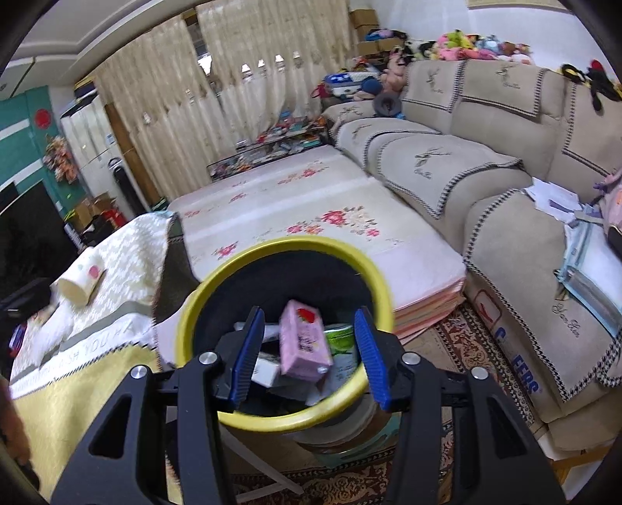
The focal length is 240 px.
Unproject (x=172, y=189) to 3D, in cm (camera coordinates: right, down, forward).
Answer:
(-166.9, -78.6, 249.9)

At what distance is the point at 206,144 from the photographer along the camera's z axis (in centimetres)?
235.8

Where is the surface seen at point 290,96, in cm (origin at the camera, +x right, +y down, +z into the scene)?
(-20.7, -174.5, 223.3)

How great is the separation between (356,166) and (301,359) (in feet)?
5.27

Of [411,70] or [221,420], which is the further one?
[411,70]

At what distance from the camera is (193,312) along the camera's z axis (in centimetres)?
25.4

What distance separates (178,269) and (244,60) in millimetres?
2537

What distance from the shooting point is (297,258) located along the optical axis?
30.7 cm

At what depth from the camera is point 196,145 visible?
2.33 metres

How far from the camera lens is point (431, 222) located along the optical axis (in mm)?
898

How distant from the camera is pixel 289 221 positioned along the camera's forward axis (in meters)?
1.26

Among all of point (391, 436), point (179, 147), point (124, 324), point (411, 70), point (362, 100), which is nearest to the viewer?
point (124, 324)

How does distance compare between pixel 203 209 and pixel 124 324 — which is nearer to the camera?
pixel 124 324

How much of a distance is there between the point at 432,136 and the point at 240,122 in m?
2.10

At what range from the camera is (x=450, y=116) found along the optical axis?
44.20 inches

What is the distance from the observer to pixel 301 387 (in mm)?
328

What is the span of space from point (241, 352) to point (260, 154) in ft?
8.02

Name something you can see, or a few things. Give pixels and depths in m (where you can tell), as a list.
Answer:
- green-and-white can [340, 338]: 0.319 m
- pink carton [304, 342]: 0.284 m
- yellow-rimmed bin [379, 279]: 0.220 m
- beige sofa [505, 155]
- floral mat [311, 217]: 1.234 m
